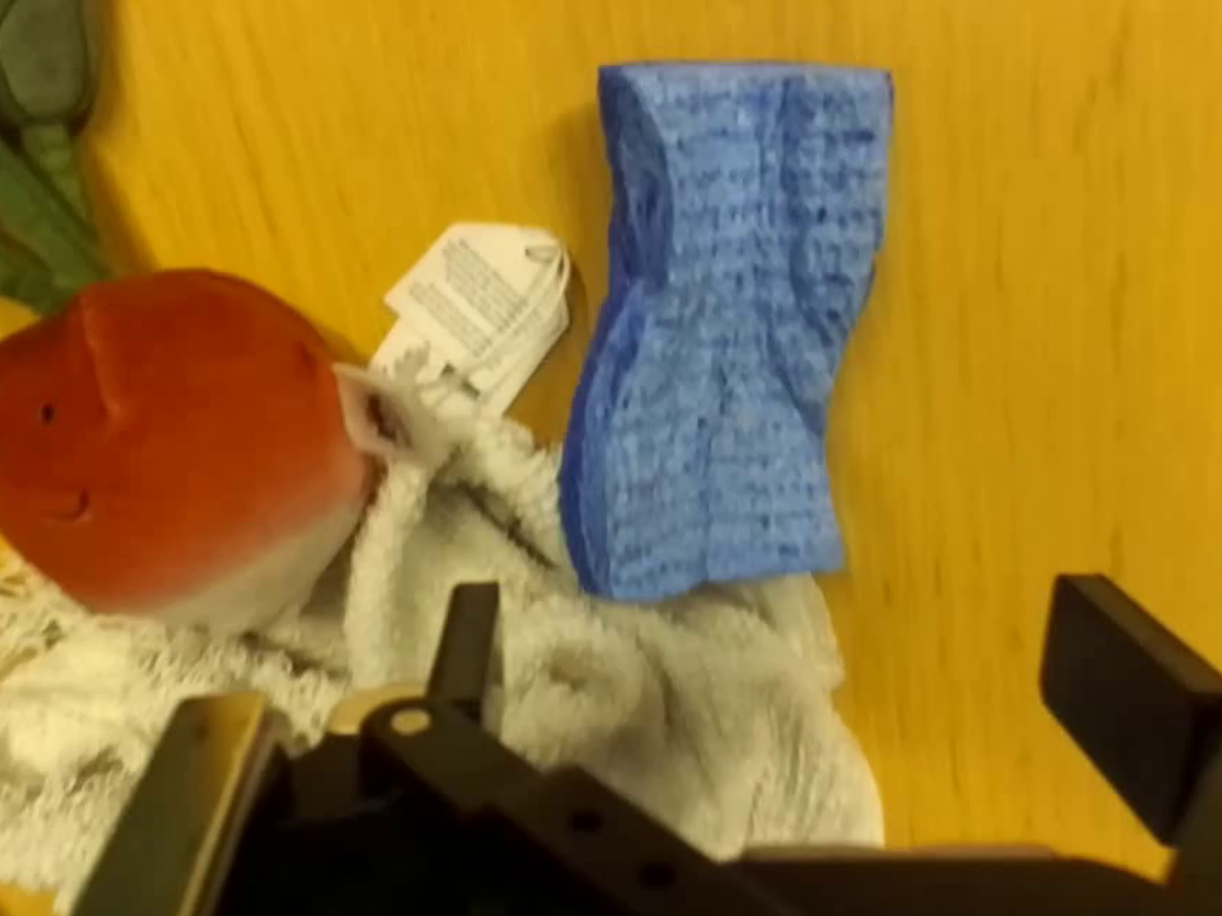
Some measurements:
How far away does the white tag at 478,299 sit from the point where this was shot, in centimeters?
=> 23.8 cm
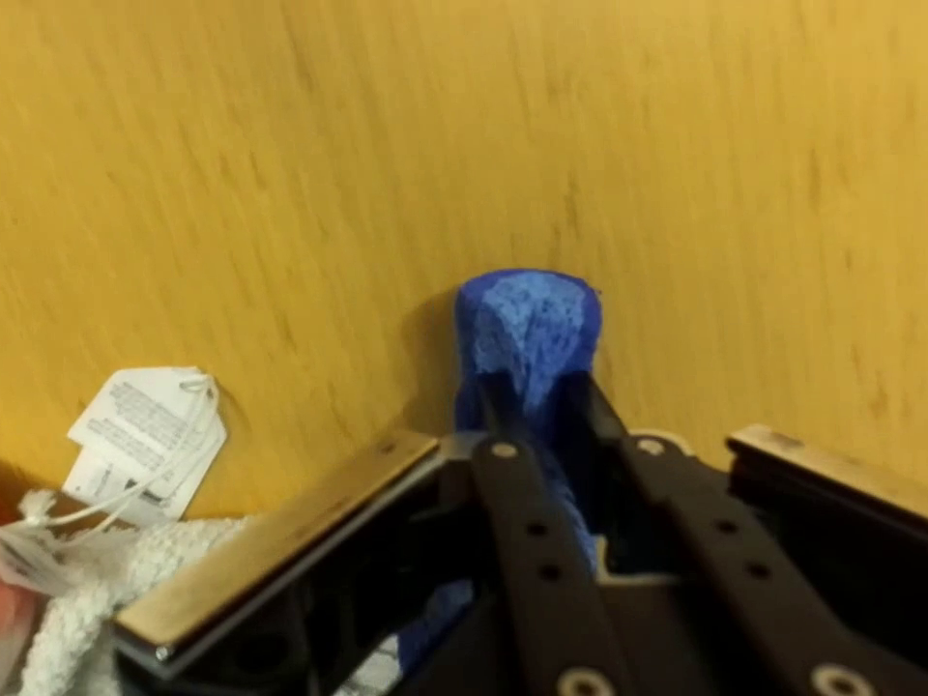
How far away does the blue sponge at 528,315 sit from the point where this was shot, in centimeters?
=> 16.1 cm
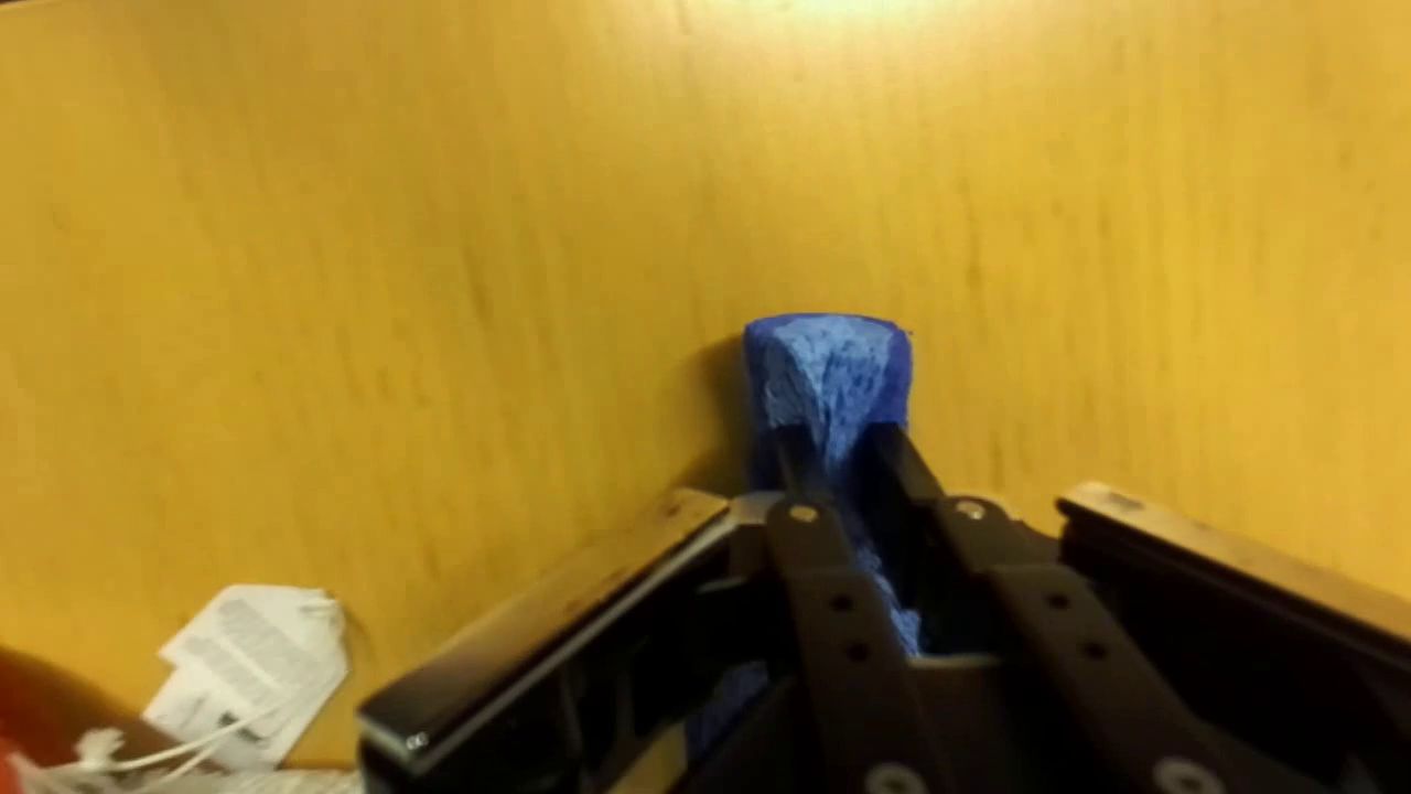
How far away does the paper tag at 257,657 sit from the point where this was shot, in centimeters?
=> 19.1 cm
